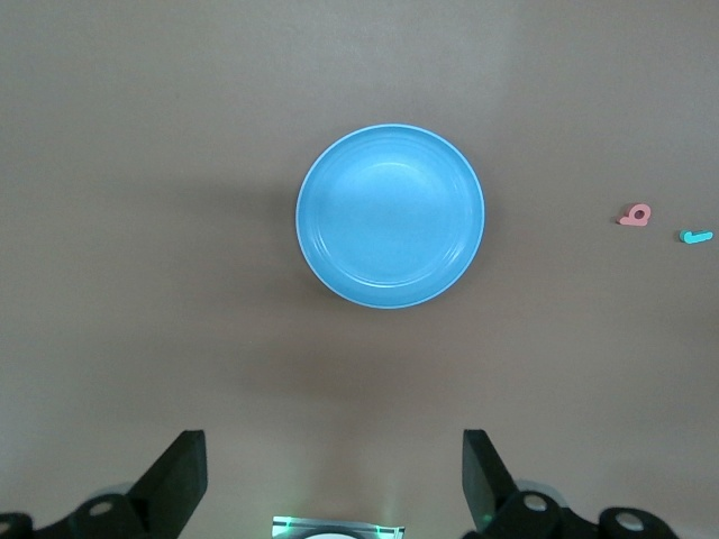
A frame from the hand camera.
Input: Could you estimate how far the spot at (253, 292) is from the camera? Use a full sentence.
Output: From where the picture was taken, the spot at (253, 292) is about 19.9 inches away.
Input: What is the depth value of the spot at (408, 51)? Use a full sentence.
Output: By my estimate, the spot at (408, 51) is 16.7 inches from the camera.
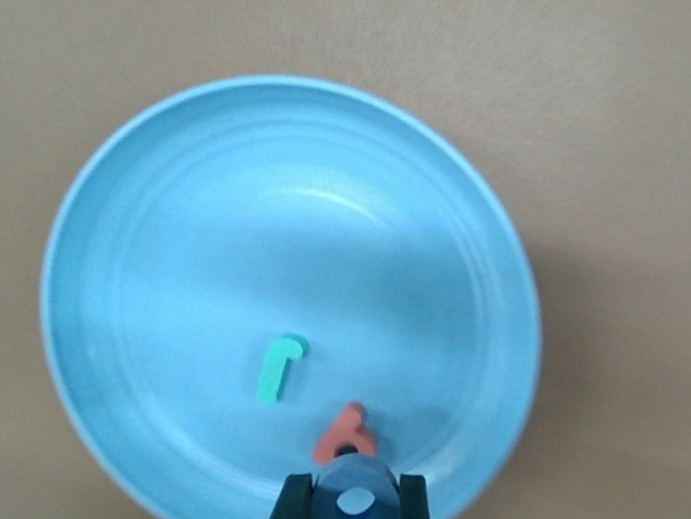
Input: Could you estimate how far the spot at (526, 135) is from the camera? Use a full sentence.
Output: From where the picture was taken, the spot at (526, 135) is about 8.3 inches away.
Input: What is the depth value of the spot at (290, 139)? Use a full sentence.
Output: By my estimate, the spot at (290, 139) is 8.6 inches from the camera.
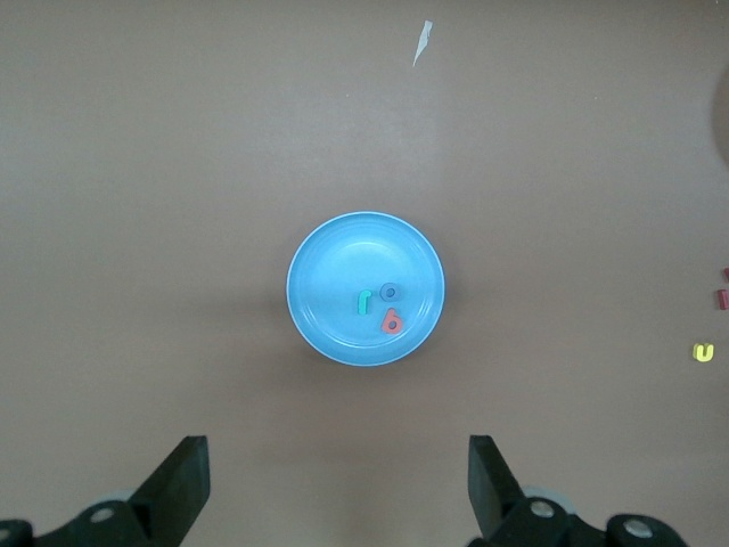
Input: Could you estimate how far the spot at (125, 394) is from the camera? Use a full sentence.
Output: From where the picture was taken, the spot at (125, 394) is about 23.2 inches away.
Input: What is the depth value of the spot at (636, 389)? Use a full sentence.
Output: By my estimate, the spot at (636, 389) is 24.1 inches from the camera.
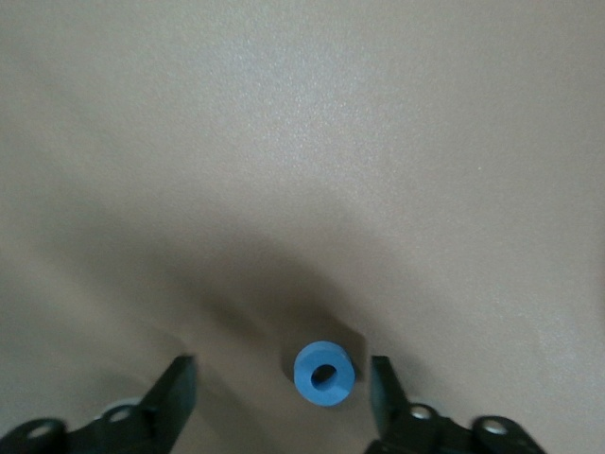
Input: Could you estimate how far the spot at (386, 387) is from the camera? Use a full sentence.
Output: From where the picture was taken, the spot at (386, 387) is about 5.0 inches away.
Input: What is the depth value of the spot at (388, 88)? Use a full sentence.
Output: By my estimate, the spot at (388, 88) is 5.6 inches from the camera.
